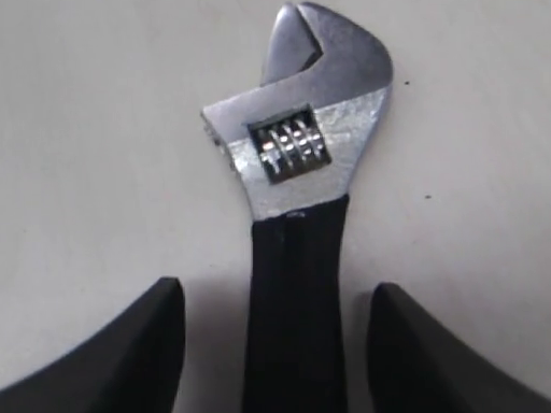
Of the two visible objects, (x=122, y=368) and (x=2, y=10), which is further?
(x=2, y=10)

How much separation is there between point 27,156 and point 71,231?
0.96 inches

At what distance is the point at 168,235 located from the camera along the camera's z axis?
13.5 cm

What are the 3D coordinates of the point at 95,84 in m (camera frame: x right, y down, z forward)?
(-0.049, -0.034, 0.144)

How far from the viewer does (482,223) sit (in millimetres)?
135

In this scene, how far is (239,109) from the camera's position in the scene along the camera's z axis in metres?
0.12

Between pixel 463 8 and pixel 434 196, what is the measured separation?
0.181 ft

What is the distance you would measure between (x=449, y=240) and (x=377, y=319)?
3.4cm

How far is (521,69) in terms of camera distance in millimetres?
144

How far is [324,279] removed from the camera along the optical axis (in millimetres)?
124

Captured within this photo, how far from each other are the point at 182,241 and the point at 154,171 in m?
0.02

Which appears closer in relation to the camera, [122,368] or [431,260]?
[122,368]

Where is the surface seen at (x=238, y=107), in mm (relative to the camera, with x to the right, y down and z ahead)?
(-9, -24, 125)

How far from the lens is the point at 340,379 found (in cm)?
12.2

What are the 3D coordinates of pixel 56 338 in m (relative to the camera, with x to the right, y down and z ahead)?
(-0.053, 0.032, 0.129)

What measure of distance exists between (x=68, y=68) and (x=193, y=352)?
84 millimetres

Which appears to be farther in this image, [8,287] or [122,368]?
[8,287]

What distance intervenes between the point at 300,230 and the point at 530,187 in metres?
0.06

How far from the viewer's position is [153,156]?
13.9cm

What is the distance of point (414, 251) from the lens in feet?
0.44

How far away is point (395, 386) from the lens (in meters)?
0.10
